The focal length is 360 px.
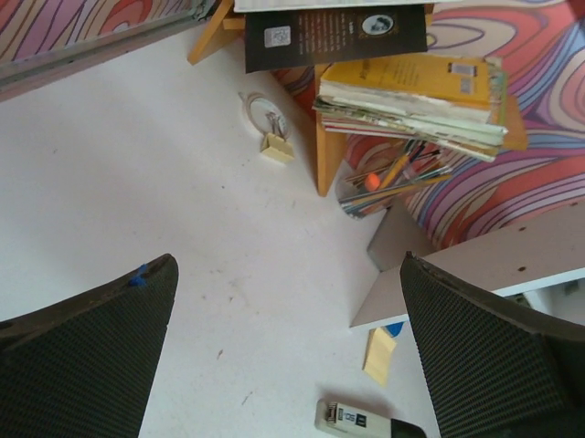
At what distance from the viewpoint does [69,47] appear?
0.463 meters

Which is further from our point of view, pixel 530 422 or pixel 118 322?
pixel 118 322

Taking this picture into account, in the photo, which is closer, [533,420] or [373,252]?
[533,420]

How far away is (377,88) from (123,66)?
32.2 centimetres

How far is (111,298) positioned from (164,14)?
638mm

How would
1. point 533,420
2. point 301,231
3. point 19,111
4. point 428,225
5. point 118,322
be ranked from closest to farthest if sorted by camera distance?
point 533,420, point 118,322, point 19,111, point 301,231, point 428,225

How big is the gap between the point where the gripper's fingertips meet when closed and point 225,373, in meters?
0.283

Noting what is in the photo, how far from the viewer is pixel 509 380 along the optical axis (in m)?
0.077

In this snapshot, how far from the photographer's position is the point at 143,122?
0.438 metres

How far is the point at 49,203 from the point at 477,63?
0.559 m

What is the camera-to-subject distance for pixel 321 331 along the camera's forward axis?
49.6cm

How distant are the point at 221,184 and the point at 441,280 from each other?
40.0cm

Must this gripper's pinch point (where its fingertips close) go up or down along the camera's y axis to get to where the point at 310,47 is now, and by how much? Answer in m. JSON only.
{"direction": "up", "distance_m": 0.214}

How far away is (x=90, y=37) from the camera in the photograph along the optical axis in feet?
1.604

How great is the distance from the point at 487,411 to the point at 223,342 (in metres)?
0.343

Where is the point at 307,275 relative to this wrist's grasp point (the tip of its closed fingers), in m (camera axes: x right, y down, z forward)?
(0.023, 0.064, 0.373)

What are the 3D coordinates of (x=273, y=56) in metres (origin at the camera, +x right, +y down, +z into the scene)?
(-0.022, -0.190, 0.417)

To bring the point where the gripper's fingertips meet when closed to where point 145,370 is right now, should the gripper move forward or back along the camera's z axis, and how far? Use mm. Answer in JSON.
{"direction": "back", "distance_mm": 33}

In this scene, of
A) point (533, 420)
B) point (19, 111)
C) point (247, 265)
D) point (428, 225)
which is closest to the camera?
point (533, 420)

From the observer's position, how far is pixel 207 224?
1.444 feet

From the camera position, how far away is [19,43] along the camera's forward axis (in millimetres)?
394

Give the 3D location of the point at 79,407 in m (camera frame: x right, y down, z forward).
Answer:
(-0.048, 0.043, 0.081)

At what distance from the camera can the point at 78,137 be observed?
1.230ft

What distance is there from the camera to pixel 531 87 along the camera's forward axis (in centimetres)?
59.6

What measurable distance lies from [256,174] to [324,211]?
0.140 metres

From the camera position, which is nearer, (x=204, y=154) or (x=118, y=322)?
(x=118, y=322)

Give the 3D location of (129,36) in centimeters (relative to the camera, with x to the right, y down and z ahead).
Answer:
(-24.6, -27.6, 53.6)
